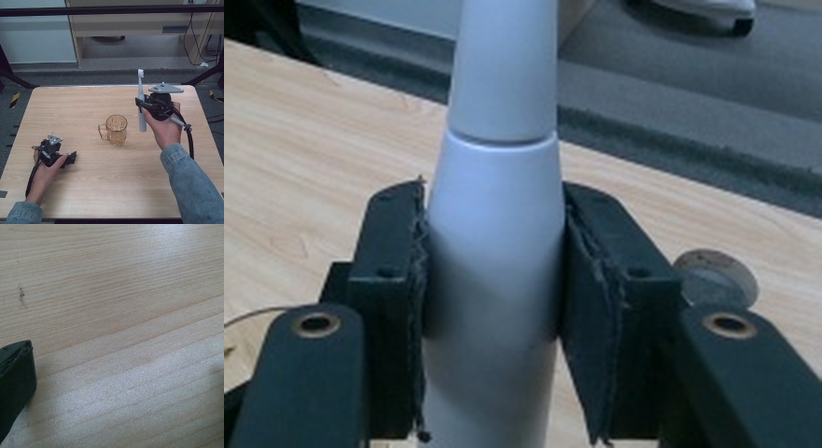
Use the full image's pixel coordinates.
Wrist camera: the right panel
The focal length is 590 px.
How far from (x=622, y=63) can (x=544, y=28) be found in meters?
1.618

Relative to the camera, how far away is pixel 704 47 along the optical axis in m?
1.701

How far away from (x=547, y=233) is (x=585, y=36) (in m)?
1.722

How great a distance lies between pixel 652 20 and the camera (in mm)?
1794

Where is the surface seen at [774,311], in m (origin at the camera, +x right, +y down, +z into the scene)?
(0.143, 0.050, 0.366)

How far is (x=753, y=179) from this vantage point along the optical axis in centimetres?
133.8

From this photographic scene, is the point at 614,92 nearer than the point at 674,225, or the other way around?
the point at 674,225

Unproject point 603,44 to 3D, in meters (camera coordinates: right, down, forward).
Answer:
(0.225, -0.510, 1.687)

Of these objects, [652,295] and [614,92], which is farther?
[614,92]

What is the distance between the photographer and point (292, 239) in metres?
0.374

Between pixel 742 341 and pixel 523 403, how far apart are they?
0.042 m

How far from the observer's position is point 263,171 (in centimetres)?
41.5

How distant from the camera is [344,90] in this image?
492 millimetres

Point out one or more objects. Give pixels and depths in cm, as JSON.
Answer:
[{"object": "small round dark disc", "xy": [718, 274], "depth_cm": 38.9}, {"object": "toothbrush", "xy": [496, 222], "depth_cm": 8.7}]

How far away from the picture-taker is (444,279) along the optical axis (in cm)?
9.1

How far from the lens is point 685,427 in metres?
0.074

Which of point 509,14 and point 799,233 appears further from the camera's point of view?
point 799,233

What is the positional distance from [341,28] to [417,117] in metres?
1.317
